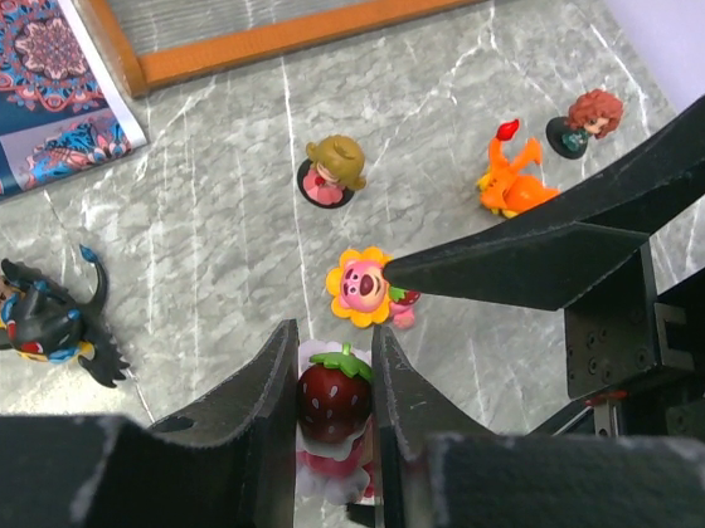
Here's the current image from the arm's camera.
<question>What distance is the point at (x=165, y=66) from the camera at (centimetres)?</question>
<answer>about 35.8 centimeters</answer>
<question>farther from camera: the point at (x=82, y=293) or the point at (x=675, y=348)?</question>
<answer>the point at (x=82, y=293)</answer>
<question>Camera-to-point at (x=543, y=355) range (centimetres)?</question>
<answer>about 40.0 centimeters</answer>
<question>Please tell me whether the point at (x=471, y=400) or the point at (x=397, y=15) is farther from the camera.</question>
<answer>the point at (x=397, y=15)</answer>
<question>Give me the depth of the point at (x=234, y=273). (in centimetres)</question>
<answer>about 35.2 centimeters</answer>
